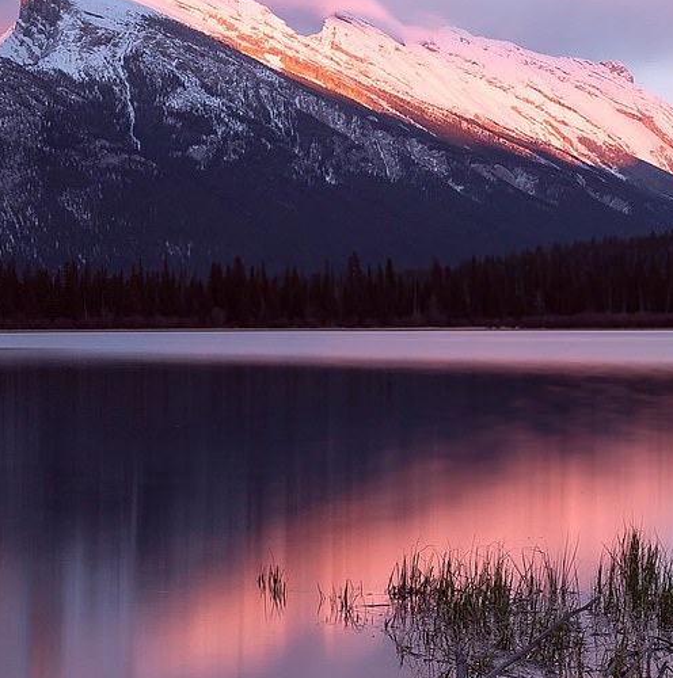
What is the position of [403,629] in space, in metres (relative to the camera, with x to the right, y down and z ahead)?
(0.88, 3.85, 16.44)

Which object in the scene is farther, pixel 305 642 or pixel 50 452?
pixel 50 452

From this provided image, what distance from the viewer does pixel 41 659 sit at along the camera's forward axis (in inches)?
583

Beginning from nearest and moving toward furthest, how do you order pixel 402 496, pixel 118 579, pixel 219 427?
1. pixel 118 579
2. pixel 402 496
3. pixel 219 427

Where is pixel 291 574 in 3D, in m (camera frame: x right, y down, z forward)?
(-0.74, 3.82, 20.13)

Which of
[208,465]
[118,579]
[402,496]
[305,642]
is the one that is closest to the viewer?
[305,642]

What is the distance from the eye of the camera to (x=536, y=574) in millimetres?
19941

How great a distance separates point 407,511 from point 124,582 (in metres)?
8.74

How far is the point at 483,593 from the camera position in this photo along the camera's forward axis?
659 inches

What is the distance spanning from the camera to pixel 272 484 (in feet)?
101

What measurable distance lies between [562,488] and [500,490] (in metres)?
1.50

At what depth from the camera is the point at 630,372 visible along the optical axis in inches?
3040

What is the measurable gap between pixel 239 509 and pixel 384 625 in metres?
10.9

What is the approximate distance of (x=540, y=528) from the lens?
2480cm

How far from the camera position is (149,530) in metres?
24.4

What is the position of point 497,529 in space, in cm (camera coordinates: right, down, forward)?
(314, 375, 2454)

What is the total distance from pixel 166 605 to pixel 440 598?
400cm

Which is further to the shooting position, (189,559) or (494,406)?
(494,406)

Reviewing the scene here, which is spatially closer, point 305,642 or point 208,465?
point 305,642

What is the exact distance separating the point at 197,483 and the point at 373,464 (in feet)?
18.4

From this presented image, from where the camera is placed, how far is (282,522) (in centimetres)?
2544

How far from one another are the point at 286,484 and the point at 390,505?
4.03 m

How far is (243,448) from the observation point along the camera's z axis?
126ft
